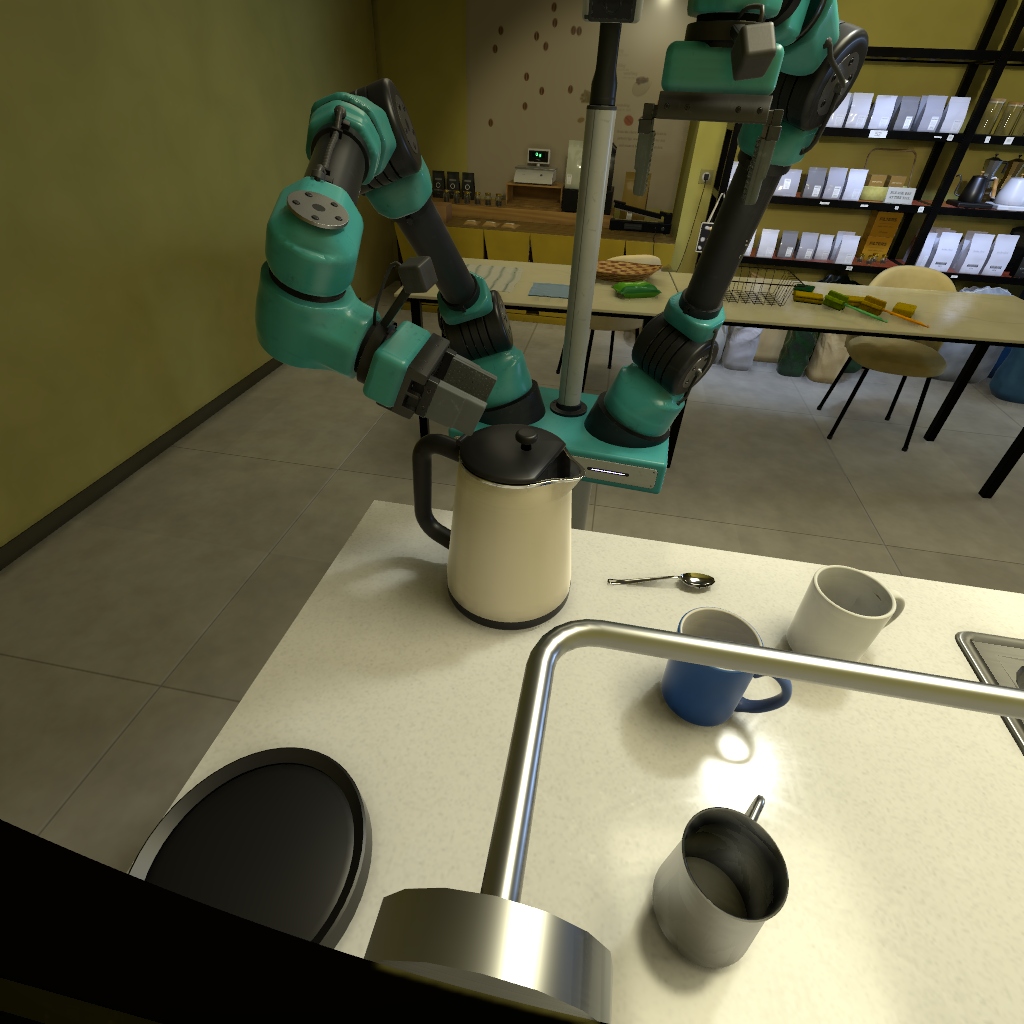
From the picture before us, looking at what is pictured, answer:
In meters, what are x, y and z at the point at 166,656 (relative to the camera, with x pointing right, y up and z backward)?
(-1.068, -0.447, -1.669)

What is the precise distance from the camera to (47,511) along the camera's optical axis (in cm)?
207.9

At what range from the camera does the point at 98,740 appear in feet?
4.754

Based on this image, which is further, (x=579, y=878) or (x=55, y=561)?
(x=55, y=561)

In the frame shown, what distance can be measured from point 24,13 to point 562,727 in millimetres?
2761

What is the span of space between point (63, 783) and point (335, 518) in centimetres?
116.7

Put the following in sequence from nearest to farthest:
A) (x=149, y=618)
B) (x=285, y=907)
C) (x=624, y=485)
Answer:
(x=285, y=907), (x=624, y=485), (x=149, y=618)

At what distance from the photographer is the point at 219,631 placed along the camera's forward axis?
5.751 feet

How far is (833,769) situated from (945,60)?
4.247m

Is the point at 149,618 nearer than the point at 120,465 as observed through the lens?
Yes

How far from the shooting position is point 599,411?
1.169 m

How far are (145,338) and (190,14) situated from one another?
4.776 feet

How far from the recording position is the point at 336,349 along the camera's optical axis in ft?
1.683

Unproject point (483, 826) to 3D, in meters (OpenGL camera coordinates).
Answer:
(-0.025, -0.271, -0.465)

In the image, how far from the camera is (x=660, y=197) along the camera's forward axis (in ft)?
14.174

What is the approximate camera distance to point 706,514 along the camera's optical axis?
235.6 cm

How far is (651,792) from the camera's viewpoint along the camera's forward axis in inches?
19.43

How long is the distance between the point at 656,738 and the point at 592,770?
0.076m

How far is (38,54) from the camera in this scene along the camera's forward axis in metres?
1.824

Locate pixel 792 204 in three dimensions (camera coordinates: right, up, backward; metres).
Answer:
(1.710, 1.874, -3.290)

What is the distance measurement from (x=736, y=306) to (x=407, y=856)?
7.838 ft

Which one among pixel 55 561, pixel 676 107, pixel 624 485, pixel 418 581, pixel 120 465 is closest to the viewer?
pixel 676 107

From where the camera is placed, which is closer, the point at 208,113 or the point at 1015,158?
the point at 208,113
